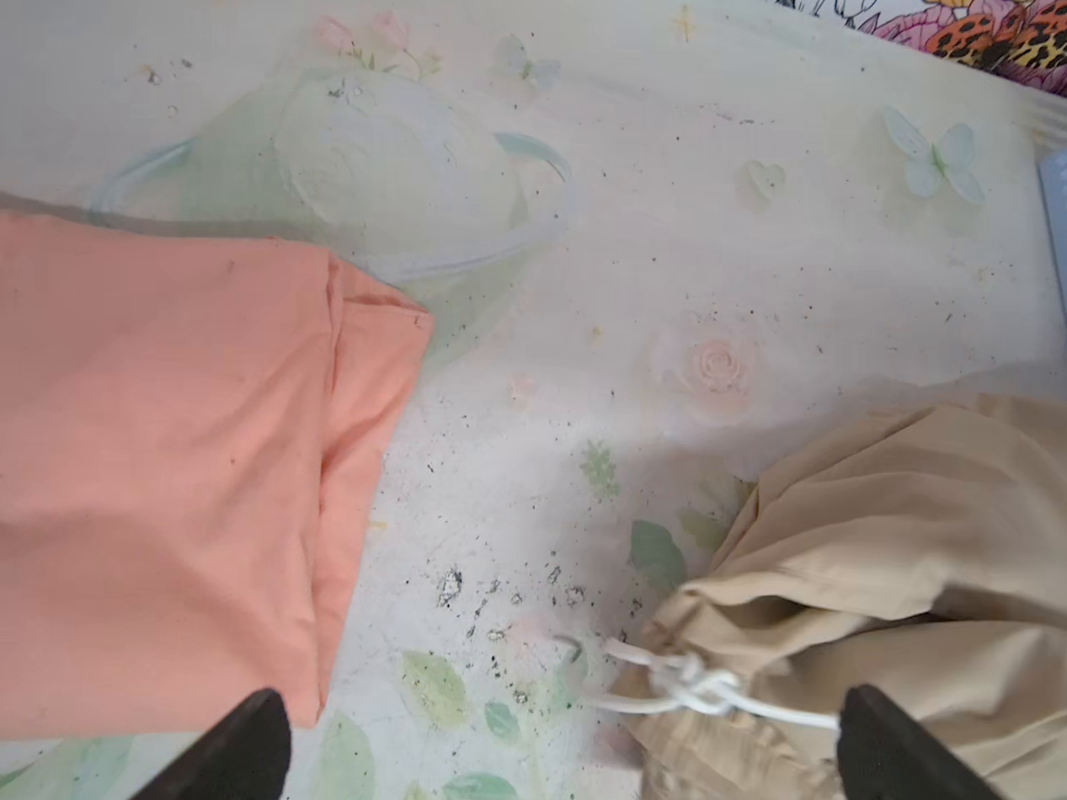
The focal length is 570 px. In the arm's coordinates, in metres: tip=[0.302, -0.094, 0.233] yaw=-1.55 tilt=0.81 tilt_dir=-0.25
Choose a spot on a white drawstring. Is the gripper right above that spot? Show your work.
White drawstring: pixel (697, 688)
Where the gripper would land: (448, 640)
Offset right in the picture ≈ 0.097 m
Offset up in the picture ≈ -0.015 m
Picture right, in the arm's axes = (cos(yaw), sin(yaw)) = (cos(-1.55), sin(-1.55)) = (0.021, -1.000)
Picture up, in the arm's axes = (-sin(yaw), cos(yaw)) = (1.000, 0.021)
Move = offset right × picture right + offset up × picture up = 0.097 × (0.021, -1.000) + (-0.015) × (1.000, 0.021) = (-0.013, -0.097) m
New position = tip + move = (0.302, -0.094) + (-0.013, -0.097) = (0.289, -0.191) m
Distance to move = √((-0.013)² + (-0.097)²) = 0.098 m
Lined up (within 0.02 m)? 0.098 ≥ 0.02, so no
